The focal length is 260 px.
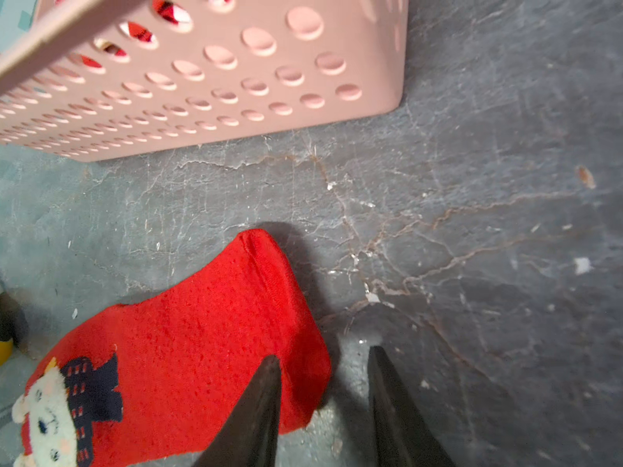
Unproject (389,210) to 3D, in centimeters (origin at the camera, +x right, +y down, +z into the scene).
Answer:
(3.2, -0.9, 10.5)

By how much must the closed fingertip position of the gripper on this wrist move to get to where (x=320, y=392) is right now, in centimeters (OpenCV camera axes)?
(0.0, 1.0, 0.7)

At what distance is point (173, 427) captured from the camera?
0.139 metres

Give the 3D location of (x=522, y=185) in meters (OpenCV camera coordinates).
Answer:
(0.071, -0.015, 0.085)

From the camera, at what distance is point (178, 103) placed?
0.366ft

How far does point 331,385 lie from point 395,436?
0.150 feet

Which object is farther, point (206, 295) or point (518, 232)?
point (206, 295)

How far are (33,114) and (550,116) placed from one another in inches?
9.05

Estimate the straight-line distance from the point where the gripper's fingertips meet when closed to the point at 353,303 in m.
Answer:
0.027

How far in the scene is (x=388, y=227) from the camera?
105mm

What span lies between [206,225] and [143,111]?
61 mm

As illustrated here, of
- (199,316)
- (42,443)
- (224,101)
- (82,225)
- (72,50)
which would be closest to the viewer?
(72,50)

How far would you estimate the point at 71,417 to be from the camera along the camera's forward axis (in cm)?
16.2

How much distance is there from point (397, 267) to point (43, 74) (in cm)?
14.7

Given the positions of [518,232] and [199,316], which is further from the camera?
[199,316]

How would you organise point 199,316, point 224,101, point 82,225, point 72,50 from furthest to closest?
point 82,225
point 199,316
point 224,101
point 72,50

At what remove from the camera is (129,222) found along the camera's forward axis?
0.197 meters

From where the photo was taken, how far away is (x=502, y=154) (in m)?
0.088

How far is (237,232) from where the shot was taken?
0.471ft

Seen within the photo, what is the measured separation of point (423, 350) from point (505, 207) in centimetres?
5.4

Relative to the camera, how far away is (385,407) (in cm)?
7.3

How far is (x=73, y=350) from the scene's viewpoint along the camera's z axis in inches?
7.13

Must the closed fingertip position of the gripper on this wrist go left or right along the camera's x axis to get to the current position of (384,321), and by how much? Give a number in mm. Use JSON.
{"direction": "right", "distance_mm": 24}

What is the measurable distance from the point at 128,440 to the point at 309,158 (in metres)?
0.178

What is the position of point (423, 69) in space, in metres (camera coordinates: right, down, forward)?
(0.047, -0.064, 0.105)

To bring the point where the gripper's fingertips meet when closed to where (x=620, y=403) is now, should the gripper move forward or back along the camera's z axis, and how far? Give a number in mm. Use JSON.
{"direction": "back", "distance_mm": 28}

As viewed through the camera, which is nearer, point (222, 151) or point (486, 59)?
point (486, 59)
